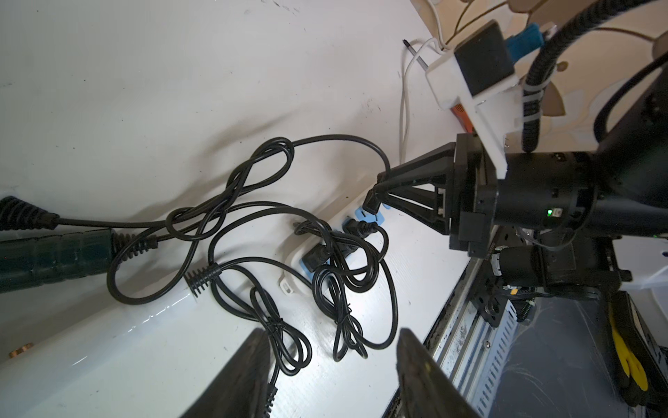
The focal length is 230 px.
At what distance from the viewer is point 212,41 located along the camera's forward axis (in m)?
0.28

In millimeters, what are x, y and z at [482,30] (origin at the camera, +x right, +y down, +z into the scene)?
(97, -107, 150)

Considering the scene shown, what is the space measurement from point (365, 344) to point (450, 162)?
203mm

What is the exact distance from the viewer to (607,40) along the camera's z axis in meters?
0.41

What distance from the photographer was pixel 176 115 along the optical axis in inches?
9.72

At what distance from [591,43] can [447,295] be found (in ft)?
1.66

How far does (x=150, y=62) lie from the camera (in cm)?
24.7

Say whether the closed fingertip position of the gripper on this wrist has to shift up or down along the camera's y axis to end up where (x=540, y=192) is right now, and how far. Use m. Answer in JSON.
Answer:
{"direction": "up", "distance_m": 0.062}

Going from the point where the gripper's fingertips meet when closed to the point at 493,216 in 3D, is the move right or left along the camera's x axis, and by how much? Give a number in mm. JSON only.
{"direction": "right", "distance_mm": 127}

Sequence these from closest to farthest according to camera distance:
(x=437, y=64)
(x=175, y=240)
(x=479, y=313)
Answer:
(x=437, y=64)
(x=175, y=240)
(x=479, y=313)

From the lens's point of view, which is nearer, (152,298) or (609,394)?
(152,298)

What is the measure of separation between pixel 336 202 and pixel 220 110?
171 mm

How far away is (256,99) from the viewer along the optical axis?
291mm

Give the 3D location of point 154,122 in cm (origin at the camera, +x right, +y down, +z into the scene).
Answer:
(-18.1, -8.1, 23.6)

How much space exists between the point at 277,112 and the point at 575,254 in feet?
1.44

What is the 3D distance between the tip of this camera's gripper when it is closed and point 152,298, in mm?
166

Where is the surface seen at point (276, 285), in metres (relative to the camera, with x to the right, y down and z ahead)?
(-0.060, 0.078, 0.252)

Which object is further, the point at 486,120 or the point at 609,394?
the point at 609,394

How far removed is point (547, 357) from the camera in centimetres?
42.9

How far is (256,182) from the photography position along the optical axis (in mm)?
267

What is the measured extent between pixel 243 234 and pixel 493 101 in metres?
0.25

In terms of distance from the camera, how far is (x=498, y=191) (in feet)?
0.57

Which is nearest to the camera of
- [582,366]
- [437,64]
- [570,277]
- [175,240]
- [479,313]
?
[437,64]

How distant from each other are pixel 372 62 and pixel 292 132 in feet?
0.70

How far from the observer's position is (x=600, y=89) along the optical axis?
450mm

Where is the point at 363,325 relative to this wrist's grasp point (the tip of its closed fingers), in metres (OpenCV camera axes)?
(0.038, 0.086, 0.194)

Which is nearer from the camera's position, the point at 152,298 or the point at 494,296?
the point at 152,298
